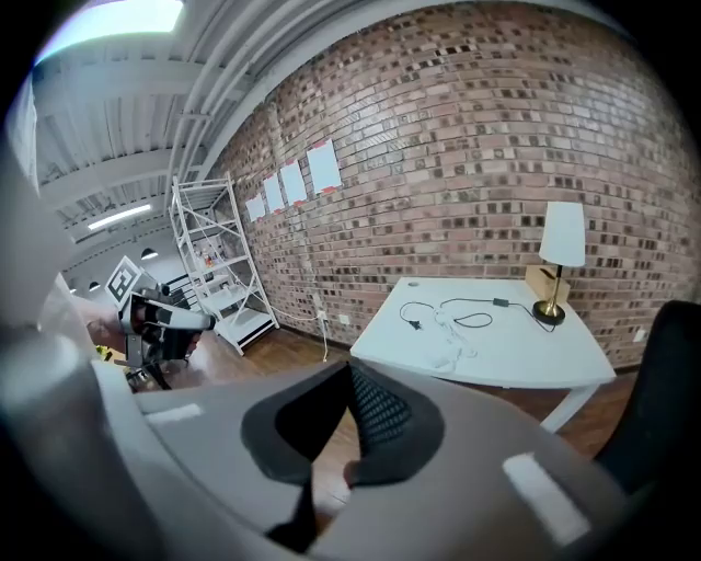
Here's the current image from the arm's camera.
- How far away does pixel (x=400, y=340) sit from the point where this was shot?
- About 48.1 cm
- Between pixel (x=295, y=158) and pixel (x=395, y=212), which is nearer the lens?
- Pixel (x=395, y=212)
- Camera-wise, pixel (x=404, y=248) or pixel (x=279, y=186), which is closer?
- Pixel (x=404, y=248)
